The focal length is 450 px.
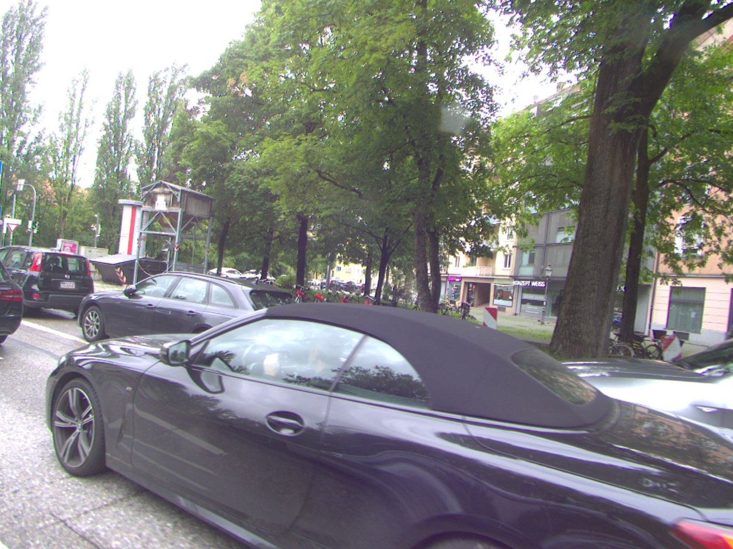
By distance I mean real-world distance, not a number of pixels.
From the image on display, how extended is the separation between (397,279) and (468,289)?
2331 cm

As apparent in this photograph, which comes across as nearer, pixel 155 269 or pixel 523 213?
pixel 155 269

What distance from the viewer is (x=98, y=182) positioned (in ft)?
191

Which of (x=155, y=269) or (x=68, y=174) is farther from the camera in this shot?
(x=68, y=174)

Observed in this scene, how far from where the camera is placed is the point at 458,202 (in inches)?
471

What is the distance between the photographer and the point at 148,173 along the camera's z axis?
2543 inches

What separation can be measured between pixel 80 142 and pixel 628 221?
64.1 m

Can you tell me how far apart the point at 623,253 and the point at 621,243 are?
261mm

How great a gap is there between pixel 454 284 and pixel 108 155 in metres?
48.5

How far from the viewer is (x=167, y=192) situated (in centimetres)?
1772

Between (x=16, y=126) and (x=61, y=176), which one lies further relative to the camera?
(x=61, y=176)

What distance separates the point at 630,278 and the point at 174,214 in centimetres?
1709

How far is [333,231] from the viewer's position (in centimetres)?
3422

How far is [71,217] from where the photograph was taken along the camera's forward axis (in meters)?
61.0

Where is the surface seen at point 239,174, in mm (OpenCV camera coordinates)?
(-4805, -3614, 16939)

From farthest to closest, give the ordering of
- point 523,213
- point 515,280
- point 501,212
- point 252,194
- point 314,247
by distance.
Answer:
1. point 515,280
2. point 314,247
3. point 523,213
4. point 252,194
5. point 501,212

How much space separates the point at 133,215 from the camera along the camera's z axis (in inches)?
984

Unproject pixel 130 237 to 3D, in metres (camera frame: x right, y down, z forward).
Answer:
(-13.37, -2.03, 24.97)

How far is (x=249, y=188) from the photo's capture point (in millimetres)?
17051

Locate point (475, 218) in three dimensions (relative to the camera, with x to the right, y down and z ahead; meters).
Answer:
(3.18, -1.57, 13.57)

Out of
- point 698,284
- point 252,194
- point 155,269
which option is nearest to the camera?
point 252,194

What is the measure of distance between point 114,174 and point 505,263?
5244 centimetres

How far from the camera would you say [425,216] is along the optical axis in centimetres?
1352
